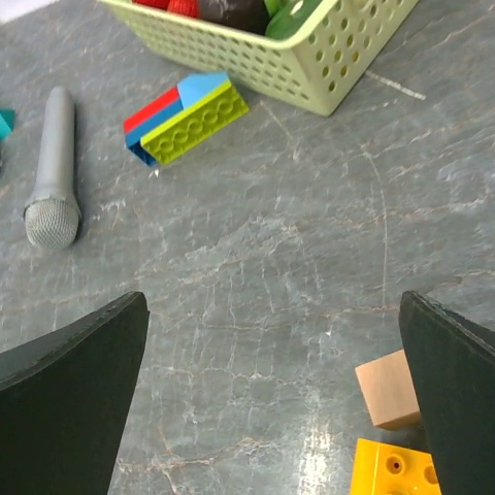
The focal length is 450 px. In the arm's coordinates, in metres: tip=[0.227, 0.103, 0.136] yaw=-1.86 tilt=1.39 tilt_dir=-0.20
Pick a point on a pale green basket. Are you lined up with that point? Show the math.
Pale green basket: at (305, 69)
Spot straight below the gripper: (359, 363)
Offset right in the picture ≈ -0.012 m
Offset up in the picture ≈ 0.191 m
Picture right, in the arm's axes = (cos(yaw), sin(yaw)) = (cos(-1.86), sin(-1.86)) = (-0.285, -0.958)
Picture up, in the arm's axes = (-sin(yaw), cos(yaw)) = (0.958, -0.285)
Move = offset right × picture right + offset up × picture up = -0.012 × (-0.285, -0.958) + 0.191 × (0.958, -0.285) = (0.186, -0.043) m
Target = tip + move = (0.227, 0.103) + (0.186, -0.043) = (0.413, 0.060) m
Distance to move = √(0.186² + (-0.043)²) = 0.191 m
Lined up (within 0.02 m)? 0.191 ≥ 0.02, so no
